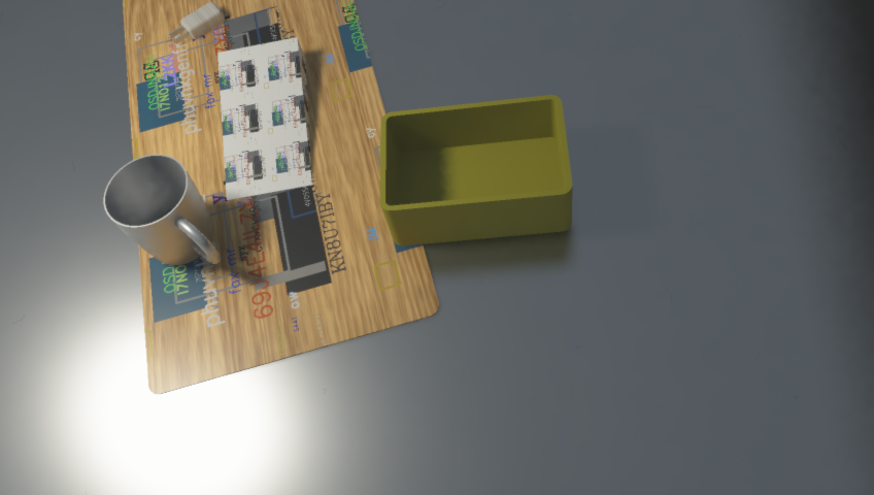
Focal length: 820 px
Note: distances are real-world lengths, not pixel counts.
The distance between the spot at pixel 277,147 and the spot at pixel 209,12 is 215 millimetres.
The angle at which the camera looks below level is 59°.
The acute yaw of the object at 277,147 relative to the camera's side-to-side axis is 83°.
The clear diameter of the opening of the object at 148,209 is 75 millimetres.
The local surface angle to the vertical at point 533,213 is 0°.
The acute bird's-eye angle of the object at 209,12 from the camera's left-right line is 37°.
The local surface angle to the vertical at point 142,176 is 2°.
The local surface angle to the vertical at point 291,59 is 80°.
